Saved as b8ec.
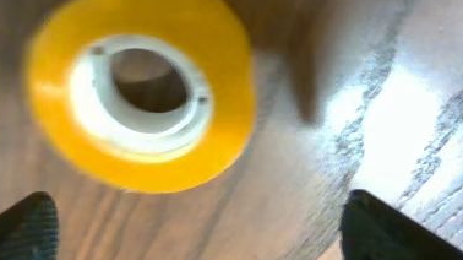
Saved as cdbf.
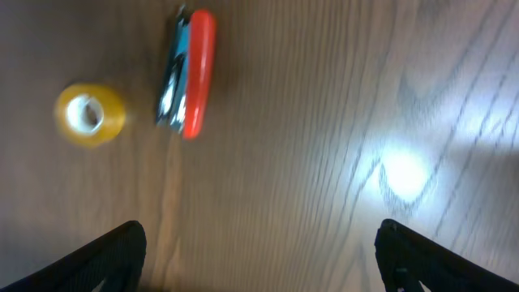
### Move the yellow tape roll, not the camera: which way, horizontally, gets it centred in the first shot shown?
Right

